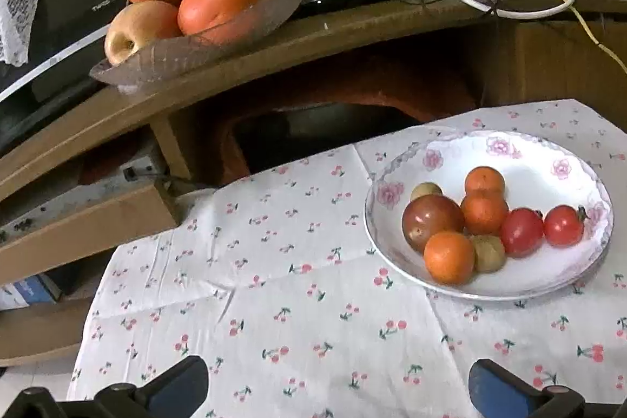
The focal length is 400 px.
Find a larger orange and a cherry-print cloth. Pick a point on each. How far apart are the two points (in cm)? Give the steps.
Larger orange: at (449, 254), depth ≈ 23.1 cm
Cherry-print cloth: at (338, 366), depth ≈ 24.5 cm
Offset across the image ≈ 9.5 cm
Depth offset = 24.5 - 23.1 = 1.4 cm
Total distance = sqrt(offset across the image^2 + depth offset^2) = sqrt(9.5^2 + 1.4^2) = 9.6 cm
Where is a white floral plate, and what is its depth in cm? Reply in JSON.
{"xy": [546, 176], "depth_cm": 29.1}
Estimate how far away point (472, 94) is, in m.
0.56
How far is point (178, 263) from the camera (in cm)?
35.1
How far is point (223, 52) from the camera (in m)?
0.33
